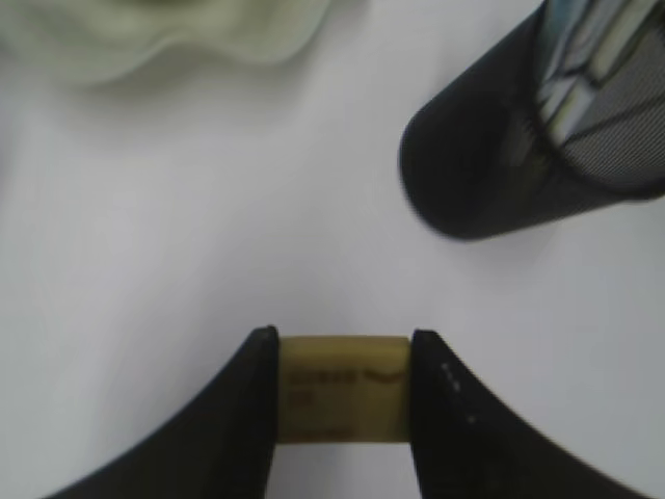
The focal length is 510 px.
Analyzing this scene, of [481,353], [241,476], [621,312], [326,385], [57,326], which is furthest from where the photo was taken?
[621,312]

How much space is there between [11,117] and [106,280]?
0.071 metres

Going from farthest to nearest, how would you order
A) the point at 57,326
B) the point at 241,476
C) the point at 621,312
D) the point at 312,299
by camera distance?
the point at 621,312
the point at 312,299
the point at 57,326
the point at 241,476

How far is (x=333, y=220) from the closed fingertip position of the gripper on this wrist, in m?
0.115

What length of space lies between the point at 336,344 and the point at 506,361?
171 mm

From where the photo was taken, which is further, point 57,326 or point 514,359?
point 514,359

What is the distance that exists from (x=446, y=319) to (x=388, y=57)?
0.128 metres

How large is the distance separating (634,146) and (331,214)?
0.387 ft

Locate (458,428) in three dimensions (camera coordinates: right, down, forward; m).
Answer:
(0.019, 0.030, 0.079)

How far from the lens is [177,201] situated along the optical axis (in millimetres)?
211

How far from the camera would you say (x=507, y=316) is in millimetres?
250

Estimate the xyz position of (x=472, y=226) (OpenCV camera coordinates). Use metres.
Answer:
(0.063, -0.003, 0.233)

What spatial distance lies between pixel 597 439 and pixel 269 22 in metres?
0.255

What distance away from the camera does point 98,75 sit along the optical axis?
0.207 metres

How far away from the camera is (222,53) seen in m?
0.223

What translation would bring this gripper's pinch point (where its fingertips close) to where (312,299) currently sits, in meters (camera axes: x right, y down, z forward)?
(-0.011, -0.003, 0.102)

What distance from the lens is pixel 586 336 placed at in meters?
0.262

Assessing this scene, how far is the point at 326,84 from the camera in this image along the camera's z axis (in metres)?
0.236

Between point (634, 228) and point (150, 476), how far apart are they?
0.285 metres

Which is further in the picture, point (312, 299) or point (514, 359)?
point (514, 359)

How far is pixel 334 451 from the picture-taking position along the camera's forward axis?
0.713 feet

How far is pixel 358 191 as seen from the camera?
0.770 feet

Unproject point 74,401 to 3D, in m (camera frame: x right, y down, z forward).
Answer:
(-0.096, 0.062, 0.191)

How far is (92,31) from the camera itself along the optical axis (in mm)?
208

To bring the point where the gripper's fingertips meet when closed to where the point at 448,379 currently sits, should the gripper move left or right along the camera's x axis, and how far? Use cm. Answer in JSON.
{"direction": "right", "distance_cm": 1.9}

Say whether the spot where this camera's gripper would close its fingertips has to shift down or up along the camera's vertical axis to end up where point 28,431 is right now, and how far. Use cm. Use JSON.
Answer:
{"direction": "down", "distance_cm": 4.0}

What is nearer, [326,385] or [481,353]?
[326,385]
